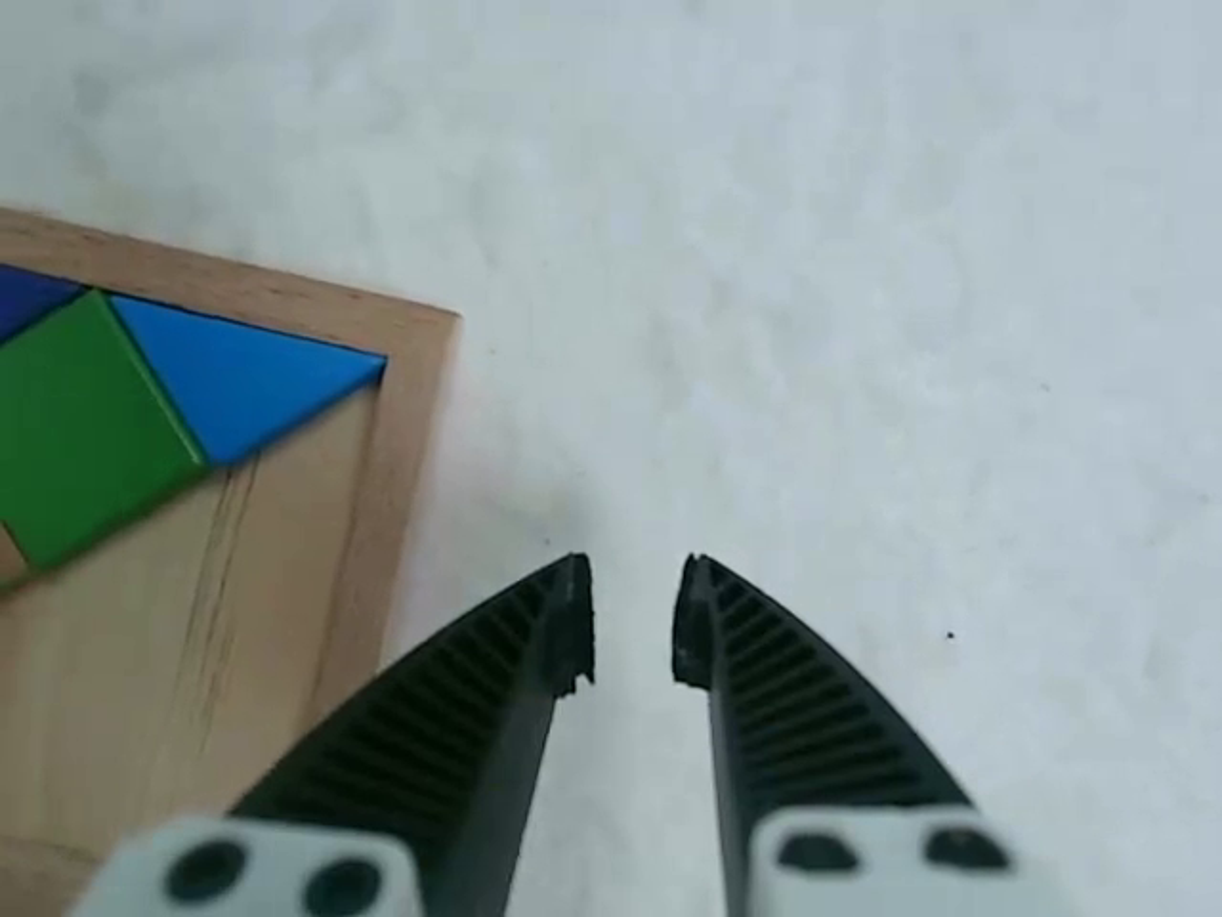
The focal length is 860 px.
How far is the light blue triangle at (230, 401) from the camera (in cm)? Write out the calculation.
Physical span: about 2.3 cm
Opposite edges: (217, 462), (248, 326)
Span in the image = sqrt((248 - 217)^2 + (462 - 326)^2) = 139 px
Distance from the camera = focal length * physical span / span in the image = 860 * 2.3 / 139 = 14.2 cm
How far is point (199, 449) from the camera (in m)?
0.14
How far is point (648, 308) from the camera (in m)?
0.15
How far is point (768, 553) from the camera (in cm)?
15.1
